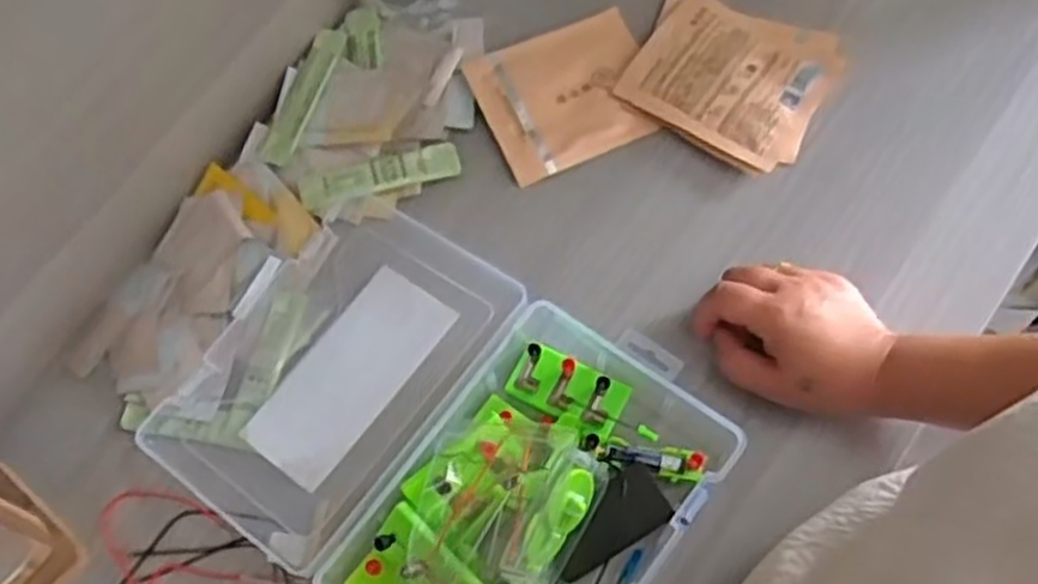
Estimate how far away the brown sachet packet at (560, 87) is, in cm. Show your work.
Opposite edges: (479, 112), (638, 46)
Real span ≈ 12.4 cm
Span in the image = √((638 - 479)² + (112 - 46)²) = 172 px
Focal length ≈ 900 px
Distance = focal length × real span / span in the image = 900 × 12.4 / 172 = 64.9 cm
